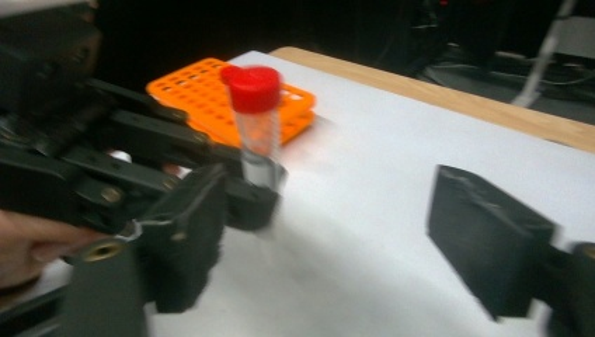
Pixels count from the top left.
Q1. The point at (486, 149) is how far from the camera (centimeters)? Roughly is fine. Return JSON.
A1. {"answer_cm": 35}

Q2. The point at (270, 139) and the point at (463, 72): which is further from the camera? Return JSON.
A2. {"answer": "point at (463, 72)"}

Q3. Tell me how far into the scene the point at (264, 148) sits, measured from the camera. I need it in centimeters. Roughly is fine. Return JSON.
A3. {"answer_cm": 13}

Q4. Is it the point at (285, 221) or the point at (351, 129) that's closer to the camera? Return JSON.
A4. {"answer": "point at (285, 221)"}

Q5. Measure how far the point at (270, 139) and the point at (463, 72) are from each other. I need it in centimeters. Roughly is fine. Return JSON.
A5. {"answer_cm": 199}

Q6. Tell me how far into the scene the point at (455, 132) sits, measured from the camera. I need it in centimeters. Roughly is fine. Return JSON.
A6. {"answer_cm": 38}

